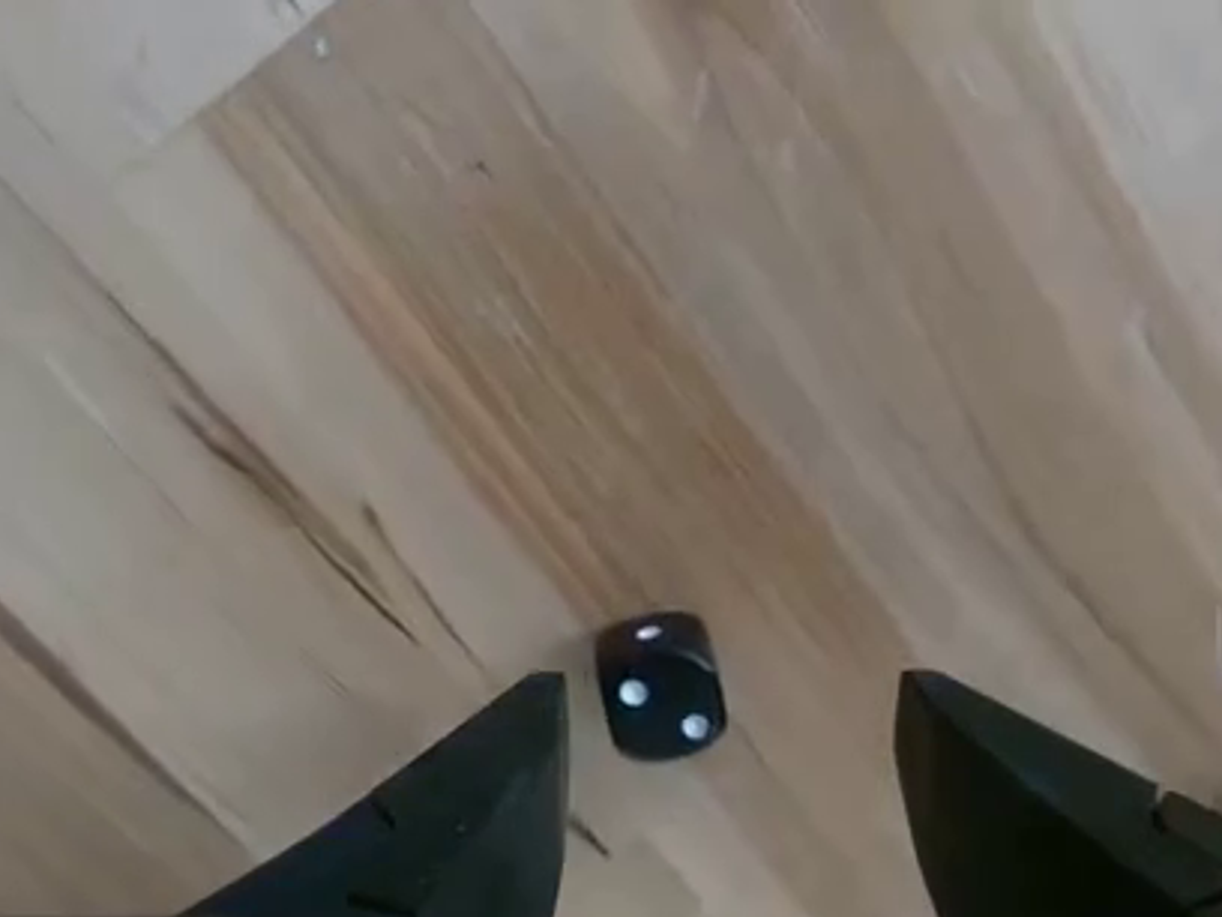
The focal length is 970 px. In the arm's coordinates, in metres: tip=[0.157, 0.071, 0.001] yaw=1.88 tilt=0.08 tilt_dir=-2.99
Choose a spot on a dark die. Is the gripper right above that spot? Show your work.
Dark die: at (660, 687)
Going straight down, the gripper lands at: (735, 642)
Error right in the image ≈ -0.010 m
Error up in the image ≈ -0.001 m
Image right, in the arm's axes = (cos(yaw), sin(yaw)) = (cos(1.88), sin(1.88)) = (-0.304, 0.953)
Image up, in the arm's axes = (-sin(yaw), cos(yaw)) = (-0.953, -0.304)
Move = error right * image right + error up * image up = -0.010 * (-0.304, 0.953) + (-0.001) * (-0.953, -0.304) = (0.004, -0.009) m
New position = tip + move = (0.157, 0.071) + (0.004, -0.009) = (0.161, 0.062) m
Distance to move = sqrt(0.004^2 + (-0.009)^2) = 0.010 m
Lined up (within 0.02 m)? 0.010 < 0.02, so yes
